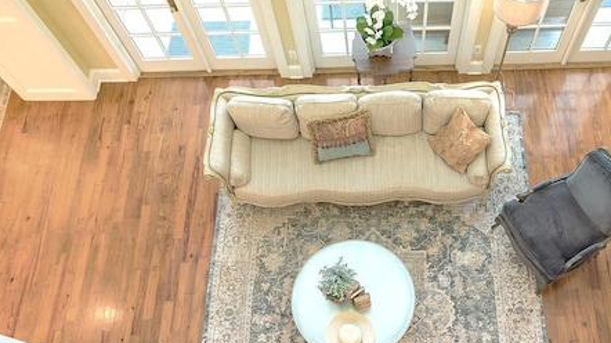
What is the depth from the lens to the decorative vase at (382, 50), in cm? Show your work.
Edges: (368, 56), (393, 49)
Physical size across the view ~ 20.9 cm
Apparent size = sqrt((393 - 368)**2 + (56 - 49)**2) = 26 px
Focal length ~ 510 px
Distance = focal length * physical size / apparent size = 510 * 20.9 / 26 = 410.0 cm
